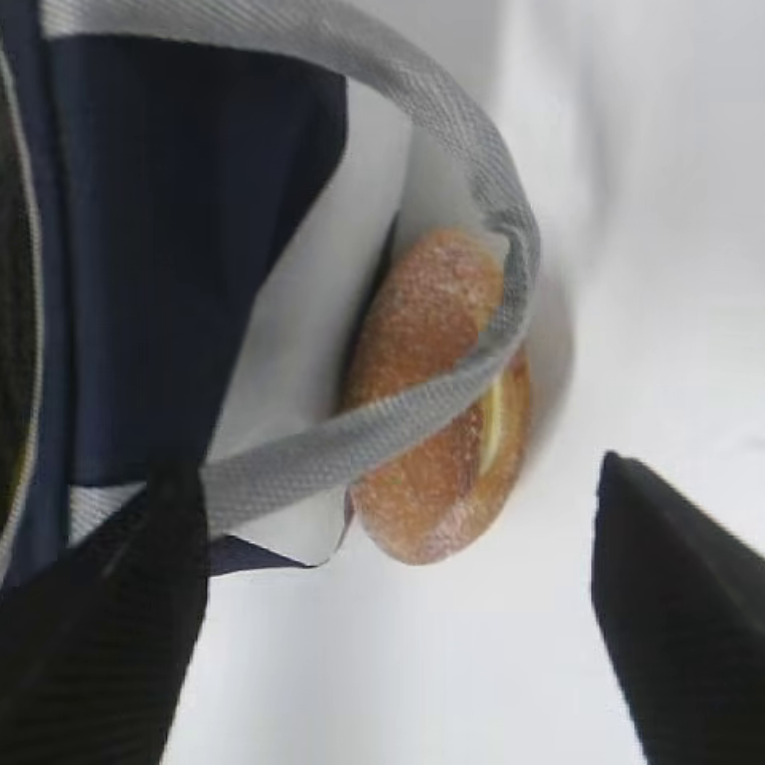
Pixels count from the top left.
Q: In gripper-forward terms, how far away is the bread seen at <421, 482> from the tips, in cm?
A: 10.5 cm
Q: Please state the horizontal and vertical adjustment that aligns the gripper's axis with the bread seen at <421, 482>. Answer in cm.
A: Right 0.9 cm / down 6.4 cm
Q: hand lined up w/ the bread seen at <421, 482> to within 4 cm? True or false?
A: False
